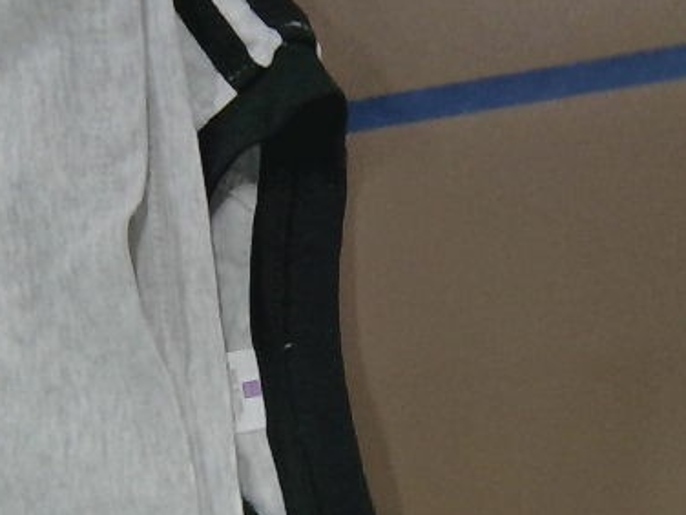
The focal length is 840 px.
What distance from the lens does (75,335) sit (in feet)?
0.892

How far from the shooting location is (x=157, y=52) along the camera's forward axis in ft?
0.883

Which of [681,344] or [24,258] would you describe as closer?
[681,344]

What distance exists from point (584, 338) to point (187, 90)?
0.143 meters

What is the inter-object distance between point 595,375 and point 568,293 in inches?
0.99

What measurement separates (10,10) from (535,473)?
220mm

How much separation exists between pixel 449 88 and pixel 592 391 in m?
0.099

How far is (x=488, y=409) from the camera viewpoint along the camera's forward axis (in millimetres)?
250

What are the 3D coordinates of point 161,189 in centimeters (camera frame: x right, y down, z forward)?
(-5.8, -2.2, 27.0)

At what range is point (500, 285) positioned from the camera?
0.826 ft

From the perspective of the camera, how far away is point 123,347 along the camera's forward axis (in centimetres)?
26.9

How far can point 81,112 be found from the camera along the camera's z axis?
275 mm

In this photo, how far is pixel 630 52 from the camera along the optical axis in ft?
0.815

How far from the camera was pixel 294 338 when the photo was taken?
26.2 cm

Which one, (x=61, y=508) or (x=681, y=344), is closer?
(x=681, y=344)

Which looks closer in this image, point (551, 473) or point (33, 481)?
point (551, 473)

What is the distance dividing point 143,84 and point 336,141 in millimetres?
66

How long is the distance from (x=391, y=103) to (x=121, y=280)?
0.102 meters

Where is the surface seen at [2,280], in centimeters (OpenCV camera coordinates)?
(-11.2, 0.8, 27.7)

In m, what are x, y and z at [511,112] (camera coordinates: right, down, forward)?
(0.050, -0.043, 0.254)

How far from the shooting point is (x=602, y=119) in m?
0.249
